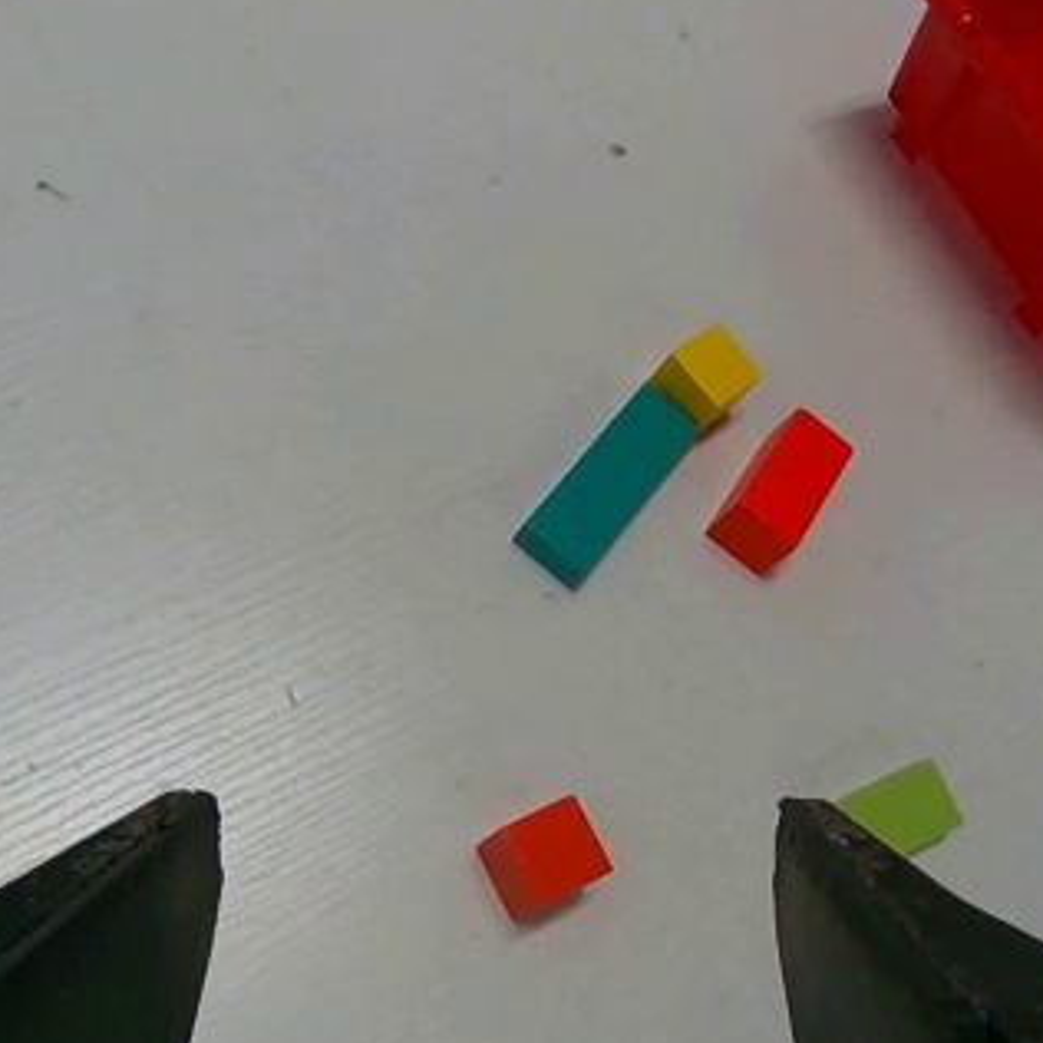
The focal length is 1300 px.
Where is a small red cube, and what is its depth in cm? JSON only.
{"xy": [542, 856], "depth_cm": 35.6}
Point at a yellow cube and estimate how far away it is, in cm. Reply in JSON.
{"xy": [711, 371], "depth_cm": 43.3}
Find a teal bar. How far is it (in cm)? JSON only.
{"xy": [638, 450], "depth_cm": 42.6}
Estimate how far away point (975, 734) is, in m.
0.452
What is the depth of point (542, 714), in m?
0.397
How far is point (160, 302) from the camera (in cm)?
39.8
